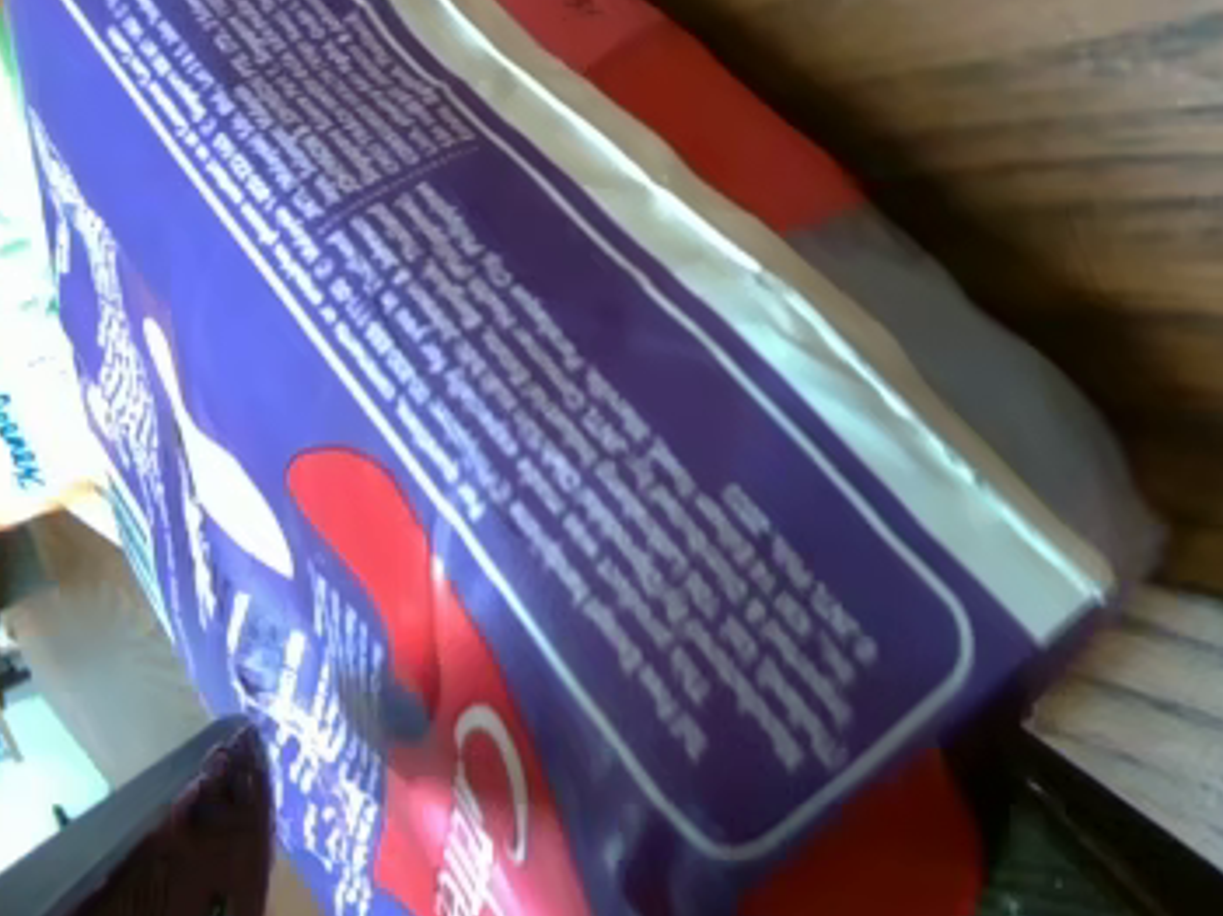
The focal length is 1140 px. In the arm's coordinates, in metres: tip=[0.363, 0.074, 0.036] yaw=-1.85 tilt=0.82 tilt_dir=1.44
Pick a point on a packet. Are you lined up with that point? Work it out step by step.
Packet: at (623, 512)
Spot straight below the gripper: (606, 782)
Gap right in the image ≈ 0.000 m
Gap up in the image ≈ 0.028 m
Image right, in the arm's axes = (cos(yaw), sin(yaw)) = (cos(-1.85), sin(-1.85)) = (-0.276, -0.961)
Image up, in the arm's axes = (-sin(yaw), cos(yaw)) = (0.961, -0.276)
Move = gap right × image right + gap up × image up = 0.000 × (-0.276, -0.961) + 0.028 × (0.961, -0.276) = (0.027, -0.008) m
Goal = tip + move = (0.363, 0.074) + (0.027, -0.008) = (0.390, 0.066) m
Length of the move = √(0.027² + (-0.008)²) = 0.028 m
Lined up (within 0.02 m)? 0.028 ≥ 0.02, so no
